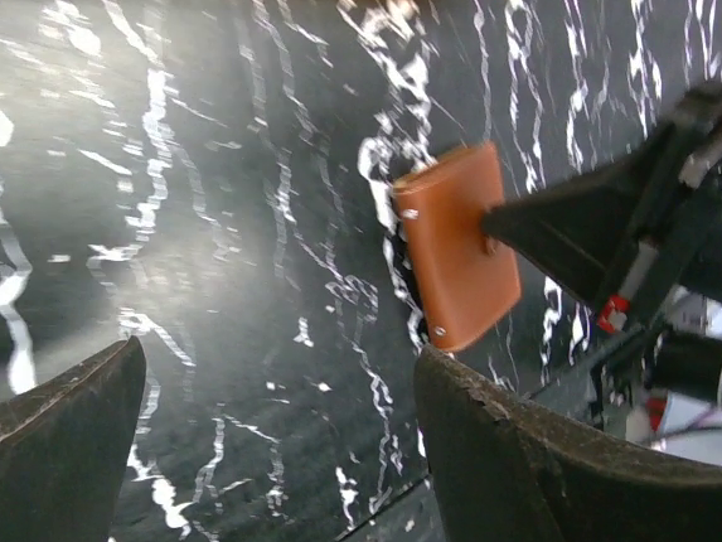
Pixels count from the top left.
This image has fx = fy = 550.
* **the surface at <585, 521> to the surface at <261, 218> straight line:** 0.21 m
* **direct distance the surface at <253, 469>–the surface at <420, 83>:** 0.22 m
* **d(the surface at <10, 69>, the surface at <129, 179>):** 0.06 m
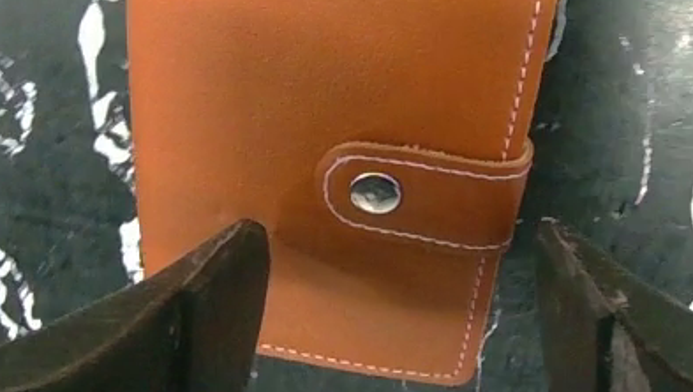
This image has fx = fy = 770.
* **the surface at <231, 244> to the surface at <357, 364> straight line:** 0.05 m
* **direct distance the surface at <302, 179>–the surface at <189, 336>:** 0.04 m
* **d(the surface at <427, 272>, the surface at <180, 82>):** 0.06 m
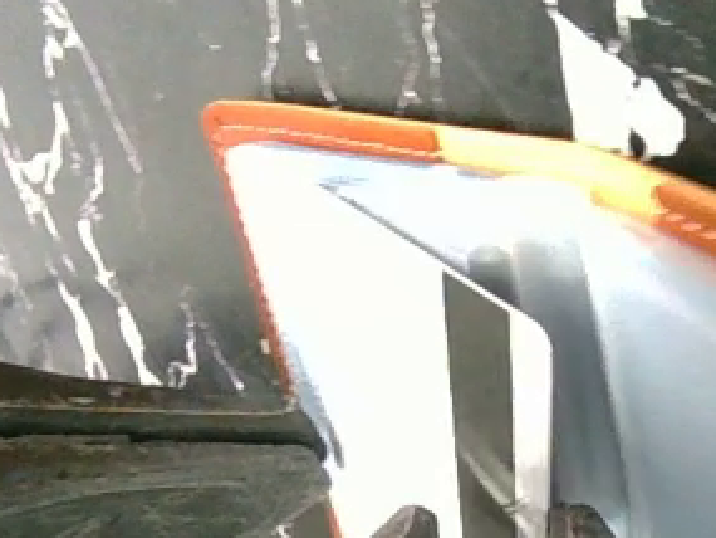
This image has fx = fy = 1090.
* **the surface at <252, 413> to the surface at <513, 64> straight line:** 0.08 m
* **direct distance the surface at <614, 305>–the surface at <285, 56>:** 0.08 m
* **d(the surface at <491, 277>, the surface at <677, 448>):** 0.03 m
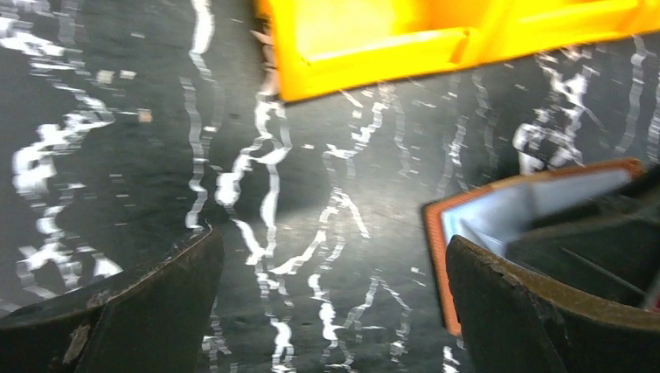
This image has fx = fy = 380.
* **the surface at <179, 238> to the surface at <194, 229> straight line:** 0.01 m
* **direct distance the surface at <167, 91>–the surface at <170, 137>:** 0.03 m
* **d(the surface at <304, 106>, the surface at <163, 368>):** 0.17 m
